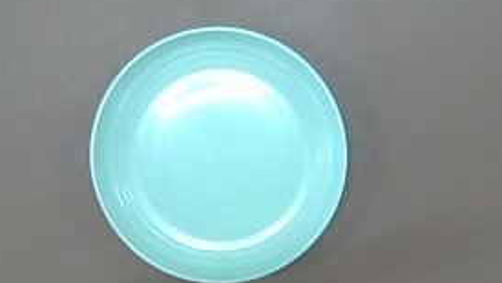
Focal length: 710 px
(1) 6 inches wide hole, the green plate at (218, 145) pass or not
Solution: no
